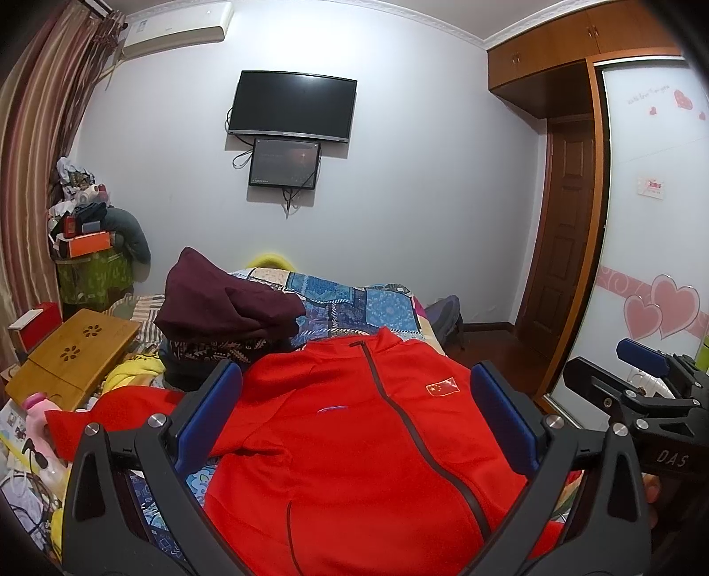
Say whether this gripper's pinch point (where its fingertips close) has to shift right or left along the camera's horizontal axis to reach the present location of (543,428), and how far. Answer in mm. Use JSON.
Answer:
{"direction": "right", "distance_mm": 61}

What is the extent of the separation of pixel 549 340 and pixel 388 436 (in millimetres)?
2060

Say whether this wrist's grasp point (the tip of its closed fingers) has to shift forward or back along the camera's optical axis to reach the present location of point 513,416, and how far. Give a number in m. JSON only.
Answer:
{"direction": "back", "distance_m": 0.057}

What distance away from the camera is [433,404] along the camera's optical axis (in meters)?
0.416

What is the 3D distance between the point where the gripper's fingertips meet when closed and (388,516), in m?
0.213

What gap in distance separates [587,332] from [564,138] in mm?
1628

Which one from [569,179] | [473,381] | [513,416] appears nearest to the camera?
[513,416]

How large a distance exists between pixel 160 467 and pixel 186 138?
5.802 ft

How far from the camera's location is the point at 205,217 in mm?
1408

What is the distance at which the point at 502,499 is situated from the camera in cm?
19.8

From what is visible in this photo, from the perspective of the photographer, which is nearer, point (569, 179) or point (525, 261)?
point (569, 179)

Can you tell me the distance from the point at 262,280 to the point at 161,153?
1206mm

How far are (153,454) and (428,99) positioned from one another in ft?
6.592

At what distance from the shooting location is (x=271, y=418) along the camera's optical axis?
1.333 ft

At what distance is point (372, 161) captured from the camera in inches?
60.74

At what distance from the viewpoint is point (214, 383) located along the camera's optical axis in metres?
0.093

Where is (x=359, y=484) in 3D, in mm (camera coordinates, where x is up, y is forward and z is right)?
(-235, 264, 5)

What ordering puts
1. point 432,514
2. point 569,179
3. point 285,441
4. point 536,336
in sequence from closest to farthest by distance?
1. point 432,514
2. point 285,441
3. point 569,179
4. point 536,336

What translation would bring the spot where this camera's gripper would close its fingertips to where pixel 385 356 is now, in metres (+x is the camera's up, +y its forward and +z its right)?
(-0.111, 0.432, 0.064)

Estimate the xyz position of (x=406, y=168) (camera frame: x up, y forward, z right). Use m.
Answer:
(0.758, 1.605, 0.326)

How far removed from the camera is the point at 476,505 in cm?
18.6

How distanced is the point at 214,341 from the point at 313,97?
146.4 cm

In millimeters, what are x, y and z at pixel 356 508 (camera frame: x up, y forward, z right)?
(-237, 221, 2)

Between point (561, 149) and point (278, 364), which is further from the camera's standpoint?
point (561, 149)

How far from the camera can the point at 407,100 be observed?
1450 millimetres

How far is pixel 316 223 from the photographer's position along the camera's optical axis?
1.593m

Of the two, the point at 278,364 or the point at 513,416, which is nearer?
the point at 513,416
